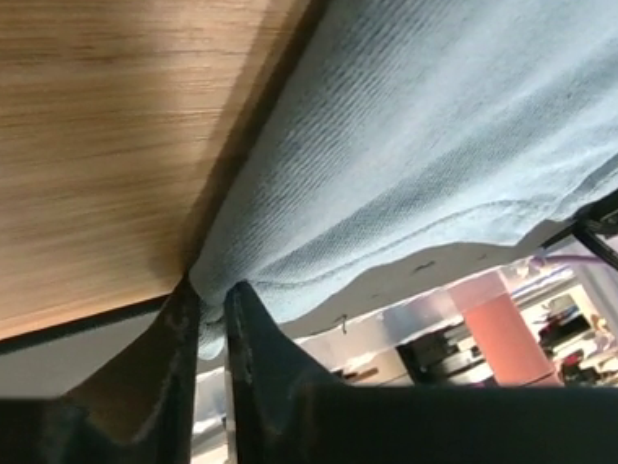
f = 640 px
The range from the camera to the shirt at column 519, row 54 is 98 millimeters.
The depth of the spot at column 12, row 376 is 144 millimeters.
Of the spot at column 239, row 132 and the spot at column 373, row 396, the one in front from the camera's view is the spot at column 373, row 396.
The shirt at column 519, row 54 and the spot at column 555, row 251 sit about 351 millimeters from each other.
